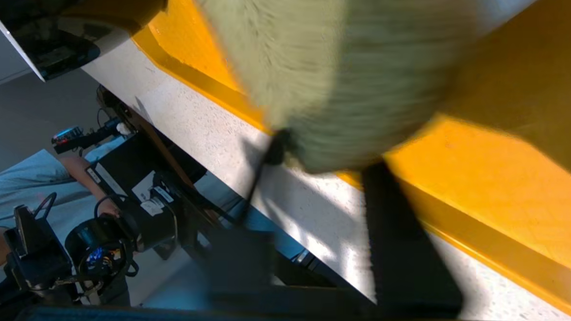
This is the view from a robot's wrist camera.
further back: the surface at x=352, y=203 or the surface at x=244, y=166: The surface at x=244, y=166
